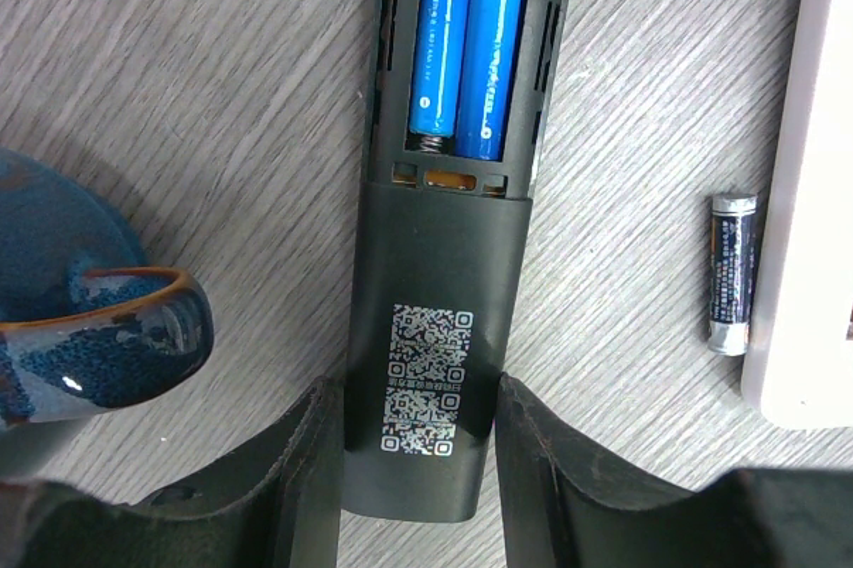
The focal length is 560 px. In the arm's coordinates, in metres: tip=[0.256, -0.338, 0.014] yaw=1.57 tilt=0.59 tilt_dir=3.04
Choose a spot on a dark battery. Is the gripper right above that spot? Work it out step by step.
Dark battery: pixel (733, 250)
Going straight down, the gripper lands at: (421, 386)
Error right in the image ≈ 0.078 m
Error up in the image ≈ 0.037 m
Image right, in the arm's axes = (cos(yaw), sin(yaw)) = (cos(1.57), sin(1.57)) = (0.001, 1.000)
Image up, in the arm's axes = (-sin(yaw), cos(yaw)) = (-1.000, 0.001)
Move = error right × image right + error up × image up = 0.078 × (0.001, 1.000) + 0.037 × (-1.000, 0.001) = (-0.037, 0.078) m
New position = tip + move = (0.256, -0.338) + (-0.037, 0.078) = (0.219, -0.260) m
Length of the move = √((-0.037)² + 0.078²) = 0.086 m
Lined up (within 0.02 m)? 0.086 ≥ 0.02, so no
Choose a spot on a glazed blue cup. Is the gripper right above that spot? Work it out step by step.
Glazed blue cup: pixel (91, 332)
Going straight down, the gripper lands at: (421, 386)
Error right in the image ≈ -0.047 m
Error up in the image ≈ 0.038 m
Image right, in the arm's axes = (cos(yaw), sin(yaw)) = (cos(1.57), sin(1.57)) = (0.001, 1.000)
Image up, in the arm's axes = (-sin(yaw), cos(yaw)) = (-1.000, 0.001)
Move = error right × image right + error up × image up = -0.047 × (0.001, 1.000) + 0.038 × (-1.000, 0.001) = (-0.038, -0.047) m
New position = tip + move = (0.256, -0.338) + (-0.038, -0.047) = (0.218, -0.385) m
Length of the move = √((-0.038)² + (-0.047)²) = 0.060 m
Lined up (within 0.02 m)? 0.060 ≥ 0.02, so no
